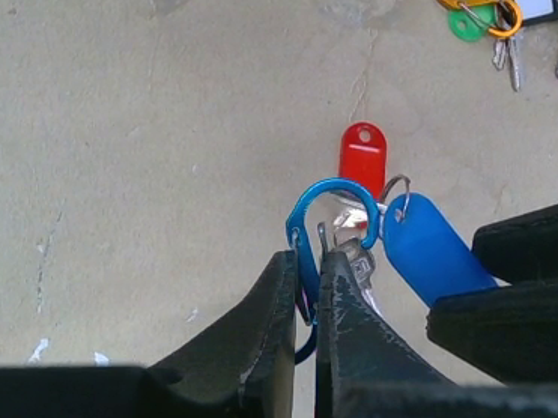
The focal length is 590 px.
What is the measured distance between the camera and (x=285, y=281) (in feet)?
0.392

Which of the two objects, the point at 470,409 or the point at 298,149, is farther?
the point at 298,149

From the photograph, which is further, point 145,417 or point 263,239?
point 263,239

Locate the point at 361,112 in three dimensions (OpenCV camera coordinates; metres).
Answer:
(0.039, -0.045, 0.269)

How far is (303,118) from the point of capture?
0.261m

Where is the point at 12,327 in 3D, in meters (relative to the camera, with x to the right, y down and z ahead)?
(-0.095, 0.042, 0.225)

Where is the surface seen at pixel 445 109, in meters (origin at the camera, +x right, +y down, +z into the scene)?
(0.083, -0.050, 0.283)

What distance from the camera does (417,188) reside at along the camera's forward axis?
276mm

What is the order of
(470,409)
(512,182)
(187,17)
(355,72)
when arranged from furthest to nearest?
(512,182) → (355,72) → (187,17) → (470,409)

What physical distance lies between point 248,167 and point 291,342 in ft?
0.520

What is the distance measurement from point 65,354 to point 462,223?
0.182m

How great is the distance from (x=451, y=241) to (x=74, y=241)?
148 mm

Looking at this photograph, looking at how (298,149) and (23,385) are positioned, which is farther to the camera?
(298,149)

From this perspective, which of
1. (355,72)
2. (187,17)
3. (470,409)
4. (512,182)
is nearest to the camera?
(470,409)

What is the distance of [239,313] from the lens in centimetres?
10.3

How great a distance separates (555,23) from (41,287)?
28.7cm

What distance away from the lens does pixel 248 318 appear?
10.0 cm

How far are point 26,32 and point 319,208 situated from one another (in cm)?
13.6

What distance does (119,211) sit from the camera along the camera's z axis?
0.777 ft

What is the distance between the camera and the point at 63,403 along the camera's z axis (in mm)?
34

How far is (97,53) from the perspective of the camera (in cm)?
23.7

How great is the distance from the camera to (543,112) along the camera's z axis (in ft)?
0.986
